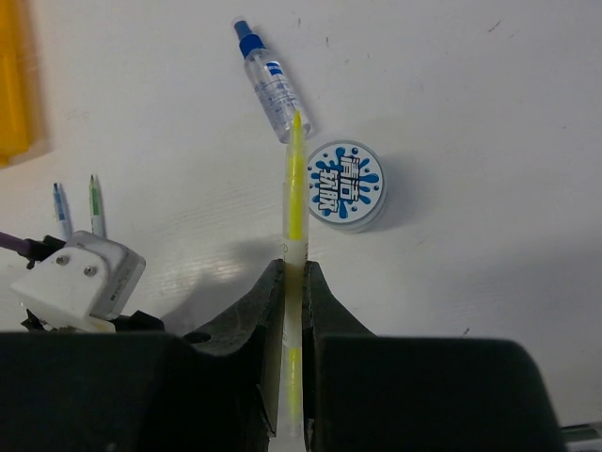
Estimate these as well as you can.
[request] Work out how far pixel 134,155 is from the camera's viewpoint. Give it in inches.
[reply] 15.2 inches
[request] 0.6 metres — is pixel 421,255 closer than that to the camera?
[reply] yes
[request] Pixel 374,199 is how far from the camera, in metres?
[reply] 0.261 metres
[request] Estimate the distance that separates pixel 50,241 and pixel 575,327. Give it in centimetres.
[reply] 37.5 centimetres
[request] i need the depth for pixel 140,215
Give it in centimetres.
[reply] 37.7 centimetres
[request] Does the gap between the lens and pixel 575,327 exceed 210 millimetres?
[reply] yes
